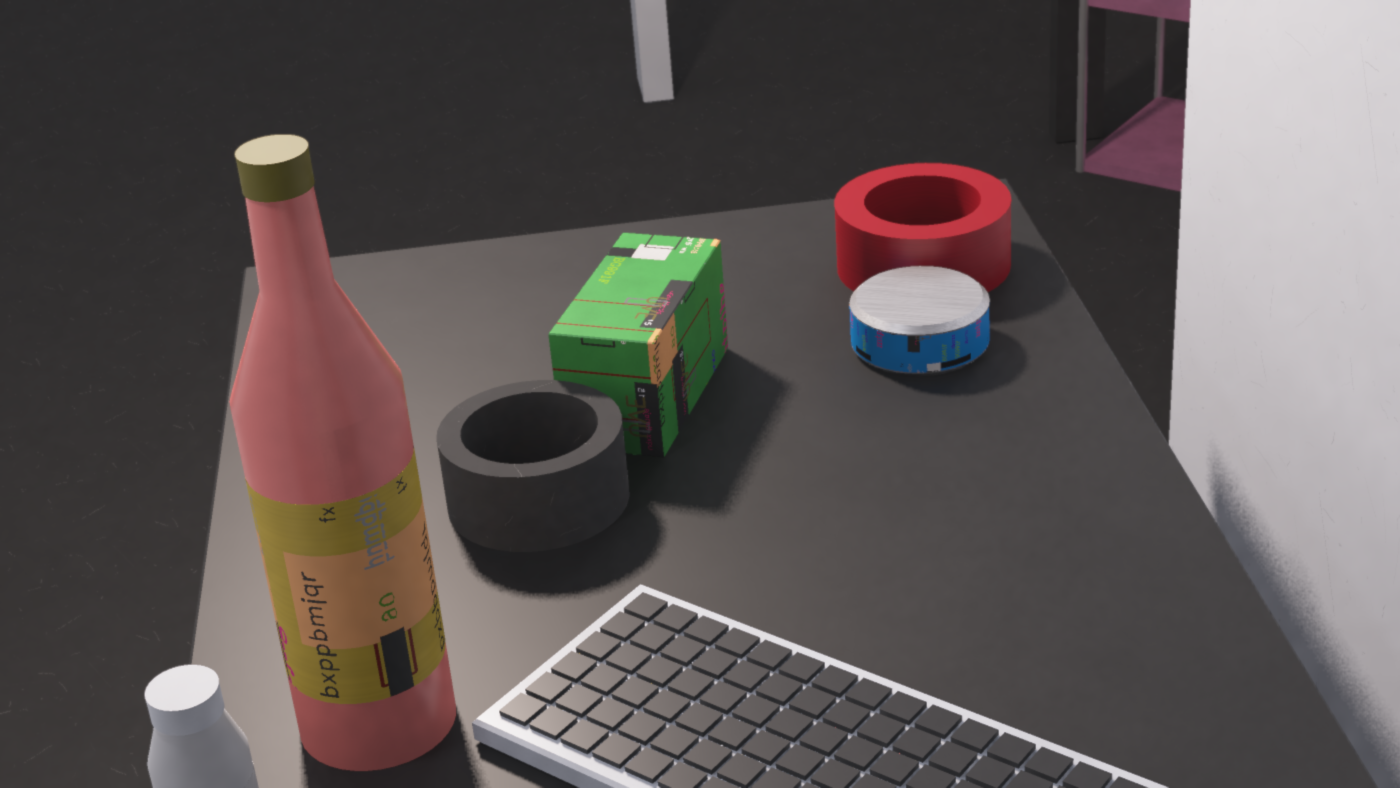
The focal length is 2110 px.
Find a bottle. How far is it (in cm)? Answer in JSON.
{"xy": [334, 490], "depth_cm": 91.5}
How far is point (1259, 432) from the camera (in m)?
1.437
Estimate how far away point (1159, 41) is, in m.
3.063
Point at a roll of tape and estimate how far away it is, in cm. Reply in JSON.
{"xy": [538, 490], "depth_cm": 112.2}
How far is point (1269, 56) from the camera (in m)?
1.331
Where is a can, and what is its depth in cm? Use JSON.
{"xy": [920, 321], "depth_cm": 126.0}
